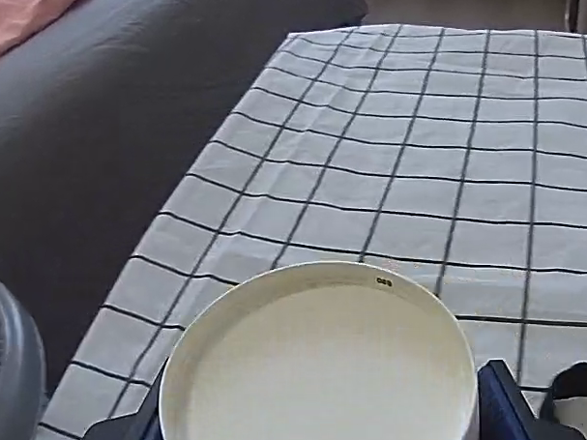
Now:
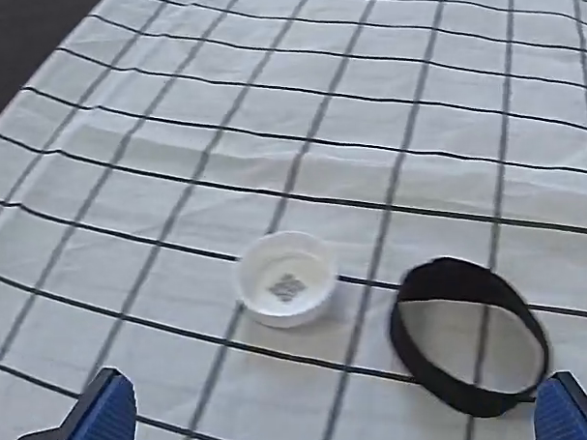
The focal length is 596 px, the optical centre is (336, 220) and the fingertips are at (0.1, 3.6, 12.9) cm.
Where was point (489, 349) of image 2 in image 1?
out of view
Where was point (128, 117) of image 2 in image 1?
[270, 243]
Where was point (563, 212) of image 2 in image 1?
out of view
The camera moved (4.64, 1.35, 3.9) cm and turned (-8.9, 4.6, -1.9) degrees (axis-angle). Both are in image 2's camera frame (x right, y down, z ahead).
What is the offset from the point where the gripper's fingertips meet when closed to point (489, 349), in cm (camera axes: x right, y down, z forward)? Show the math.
Match in image 1: out of view, so can't triangulate
Depth ≈ 20.9 cm
Right of the camera ≈ 5.6 cm
Down from the camera ≈ 4.7 cm
From the fingertips = (right, down, depth) - fingertips = (5.6, 4.7, 20.9) - (0.1, 3.6, 12.9) = (5.5, 1.1, 8.0) cm
Between the fingers? no
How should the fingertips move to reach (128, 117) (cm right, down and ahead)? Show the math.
Match in image 1: (270, 243)
Lens distortion: too large to triangulate
Depth ≈ 30.7 cm
Right of the camera ≈ -11.3 cm
Down from the camera ≈ -5.6 cm
From the fingertips = (right, down, depth) - fingertips = (-11.3, -5.6, 30.7) - (0.1, 3.6, 12.9) = (-11.4, -9.2, 17.8) cm
Between the fingers? no
